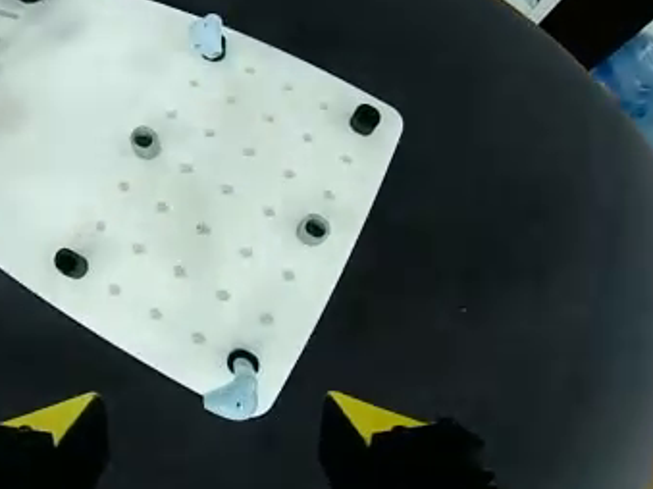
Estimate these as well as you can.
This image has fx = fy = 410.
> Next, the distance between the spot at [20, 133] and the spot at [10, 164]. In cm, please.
1.6
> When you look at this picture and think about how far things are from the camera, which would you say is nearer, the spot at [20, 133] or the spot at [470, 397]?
spot at [20, 133]
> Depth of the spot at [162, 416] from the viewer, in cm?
14.9
